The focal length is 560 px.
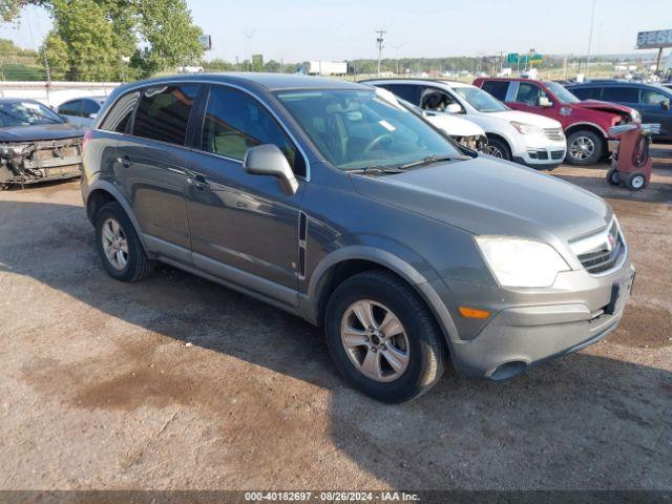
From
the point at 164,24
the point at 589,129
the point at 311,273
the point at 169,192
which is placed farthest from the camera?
the point at 164,24

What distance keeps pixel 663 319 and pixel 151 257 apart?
13.9 feet

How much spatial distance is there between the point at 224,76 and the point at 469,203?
2.20 meters

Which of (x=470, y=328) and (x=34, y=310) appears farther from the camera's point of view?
(x=34, y=310)

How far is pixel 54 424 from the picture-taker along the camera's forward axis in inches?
123

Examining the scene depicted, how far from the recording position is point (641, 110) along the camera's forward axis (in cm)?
1462

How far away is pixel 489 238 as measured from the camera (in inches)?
110

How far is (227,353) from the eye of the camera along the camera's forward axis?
3908mm

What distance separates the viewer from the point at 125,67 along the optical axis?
119 feet

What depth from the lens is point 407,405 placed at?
326 cm

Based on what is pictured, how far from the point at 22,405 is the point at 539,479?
115 inches

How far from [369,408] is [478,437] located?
626mm

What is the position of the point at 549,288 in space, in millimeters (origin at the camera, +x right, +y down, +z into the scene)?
(1070, 181, 2785)

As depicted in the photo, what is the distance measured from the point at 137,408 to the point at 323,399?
3.60 feet

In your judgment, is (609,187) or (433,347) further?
(609,187)

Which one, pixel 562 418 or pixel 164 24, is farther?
pixel 164 24

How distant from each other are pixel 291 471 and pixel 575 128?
11.9 m

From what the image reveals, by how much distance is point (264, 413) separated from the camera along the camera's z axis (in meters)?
3.21

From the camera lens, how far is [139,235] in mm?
4777

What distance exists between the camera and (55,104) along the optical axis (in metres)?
22.5

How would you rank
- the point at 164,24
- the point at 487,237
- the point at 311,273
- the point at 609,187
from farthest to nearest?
the point at 164,24 → the point at 609,187 → the point at 311,273 → the point at 487,237

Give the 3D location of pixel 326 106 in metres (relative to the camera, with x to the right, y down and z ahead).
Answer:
(-0.07, -1.02, 3.90)

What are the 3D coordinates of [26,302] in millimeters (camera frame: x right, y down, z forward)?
(-2682, 442, 4824)
